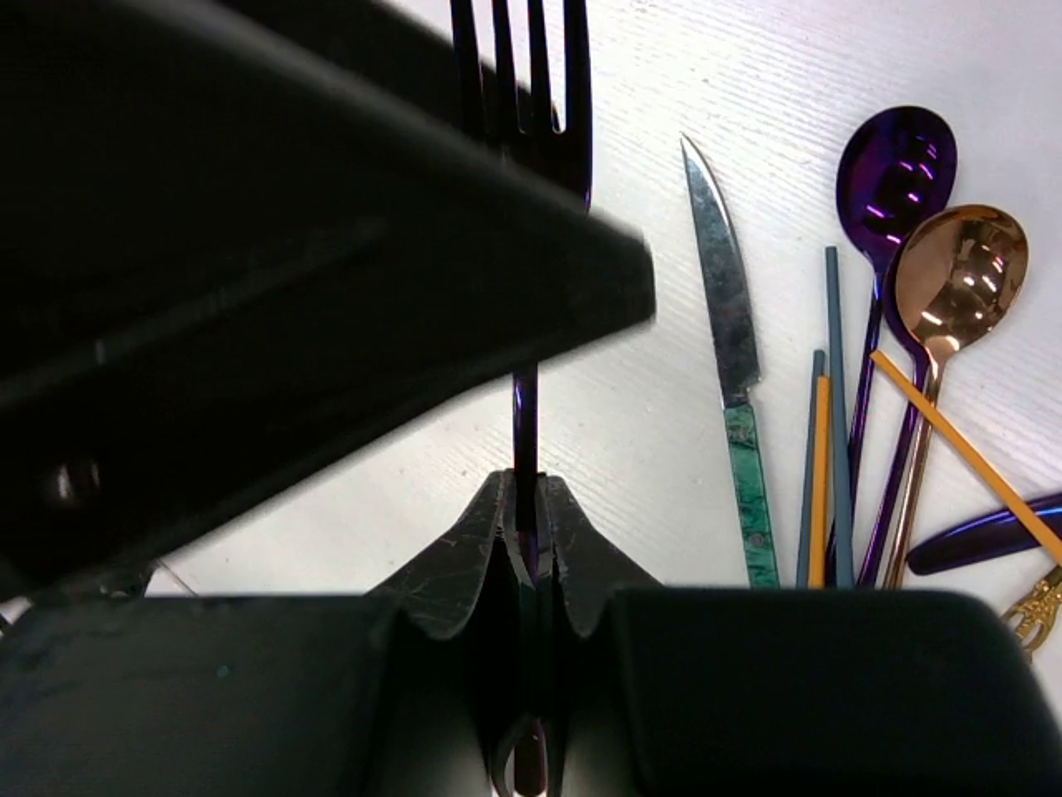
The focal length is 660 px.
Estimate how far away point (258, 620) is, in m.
0.033
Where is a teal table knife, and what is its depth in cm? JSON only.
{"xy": [717, 241], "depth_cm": 27.8}
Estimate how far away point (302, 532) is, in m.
0.392
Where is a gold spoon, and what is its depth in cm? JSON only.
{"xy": [959, 269], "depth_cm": 22.4}
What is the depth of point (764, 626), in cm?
3.2
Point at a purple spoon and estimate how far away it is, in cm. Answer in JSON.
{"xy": [898, 161], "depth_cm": 23.2}
